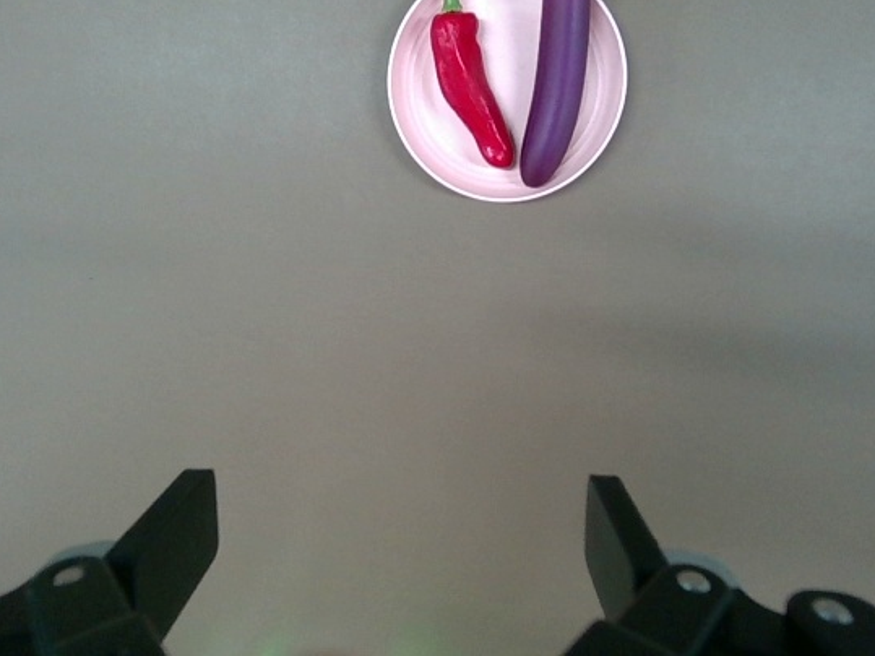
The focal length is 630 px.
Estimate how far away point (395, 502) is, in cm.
63.8
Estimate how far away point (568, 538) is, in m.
0.636
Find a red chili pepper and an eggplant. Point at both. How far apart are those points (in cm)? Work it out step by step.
Red chili pepper: at (453, 30), depth ≈ 49.8 cm
Eggplant: at (557, 94), depth ≈ 49.2 cm
Gap in the image plane ≈ 9.7 cm
Depth gap = 49.8 - 49.2 = 0.6 cm
Total distance = √(gap in the image plane² + depth gap²) = √(9.7² + 0.6²) = 9.7 cm
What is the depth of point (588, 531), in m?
0.145
